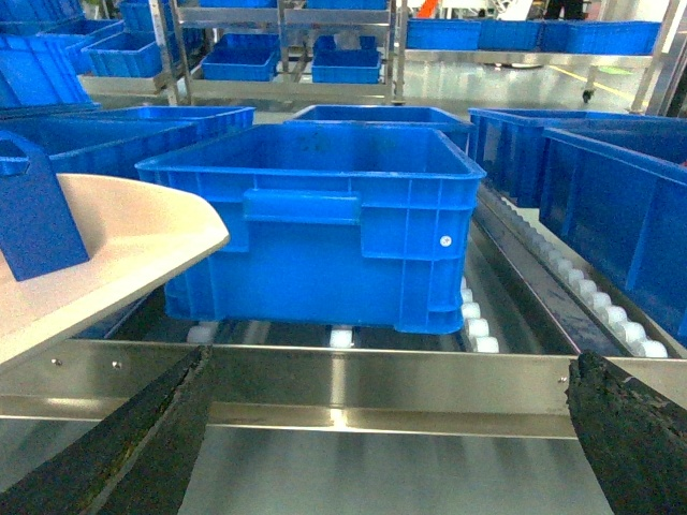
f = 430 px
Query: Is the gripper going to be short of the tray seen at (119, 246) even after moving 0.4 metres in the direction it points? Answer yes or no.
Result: No.
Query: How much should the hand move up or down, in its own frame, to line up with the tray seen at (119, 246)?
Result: 0.073 metres down.
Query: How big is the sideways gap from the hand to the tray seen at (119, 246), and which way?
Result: 0.181 metres left.
